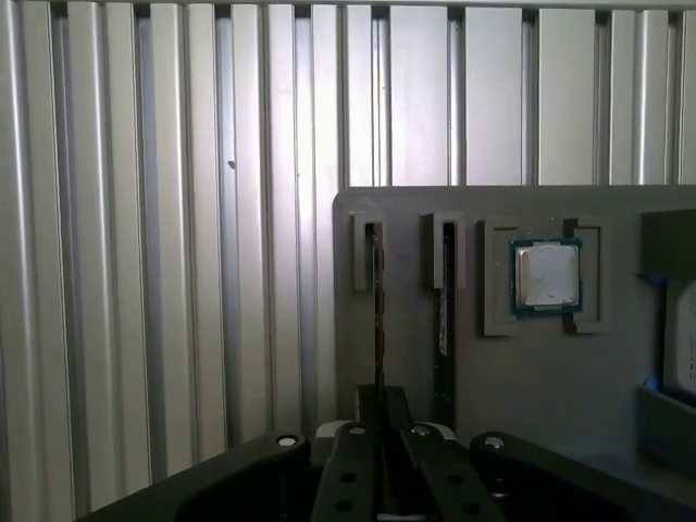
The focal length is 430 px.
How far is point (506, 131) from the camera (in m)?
0.223
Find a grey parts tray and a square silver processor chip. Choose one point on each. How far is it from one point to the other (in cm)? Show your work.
Grey parts tray: pixel (549, 380), depth ≈ 22.5 cm
Square silver processor chip: pixel (547, 276), depth ≈ 20.9 cm
Difference across the image ≈ 5.5 cm
Depth difference = 22.5 − 20.9 = 1.6 cm
Total distance = √(difference across the image² + depth difference²) = √(5.5² + 1.6²) = 5.7 cm
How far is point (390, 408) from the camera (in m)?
0.136
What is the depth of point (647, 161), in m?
0.228
